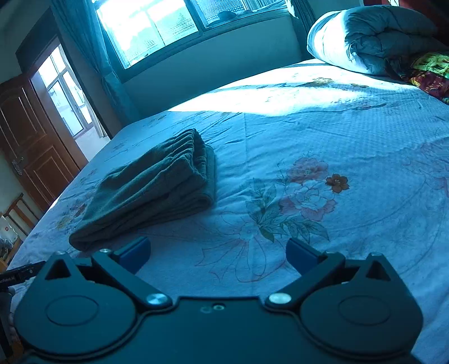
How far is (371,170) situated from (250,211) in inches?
6.61

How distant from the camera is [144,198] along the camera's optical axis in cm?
29.6

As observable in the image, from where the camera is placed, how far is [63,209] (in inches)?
23.96

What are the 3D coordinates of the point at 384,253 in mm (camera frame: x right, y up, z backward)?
(146, -56, -137)

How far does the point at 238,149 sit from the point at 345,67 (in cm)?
60.6

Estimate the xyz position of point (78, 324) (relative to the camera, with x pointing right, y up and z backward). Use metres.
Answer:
(-0.039, -0.036, -0.038)

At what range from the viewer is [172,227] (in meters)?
0.28

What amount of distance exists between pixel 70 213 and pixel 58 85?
4311mm

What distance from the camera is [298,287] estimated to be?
62mm

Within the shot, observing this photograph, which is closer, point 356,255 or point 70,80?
point 356,255

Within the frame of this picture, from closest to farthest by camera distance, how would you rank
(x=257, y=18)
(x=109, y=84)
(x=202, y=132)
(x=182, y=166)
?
(x=182, y=166)
(x=202, y=132)
(x=257, y=18)
(x=109, y=84)

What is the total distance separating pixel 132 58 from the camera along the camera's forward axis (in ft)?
5.31

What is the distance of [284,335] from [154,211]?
283 millimetres

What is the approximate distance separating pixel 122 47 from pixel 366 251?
2300mm

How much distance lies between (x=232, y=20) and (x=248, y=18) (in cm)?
13.2

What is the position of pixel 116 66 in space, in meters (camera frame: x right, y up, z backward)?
(-0.959, 1.152, -1.503)

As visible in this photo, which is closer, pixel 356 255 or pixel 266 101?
pixel 356 255

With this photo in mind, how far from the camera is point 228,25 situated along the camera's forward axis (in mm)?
1297

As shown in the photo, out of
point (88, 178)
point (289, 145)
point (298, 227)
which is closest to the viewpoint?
point (298, 227)

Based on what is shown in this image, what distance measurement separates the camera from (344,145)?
0.886 feet

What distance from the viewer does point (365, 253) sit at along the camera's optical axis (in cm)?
14.8

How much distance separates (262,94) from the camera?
0.66m

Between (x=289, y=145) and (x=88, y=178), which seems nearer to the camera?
(x=289, y=145)
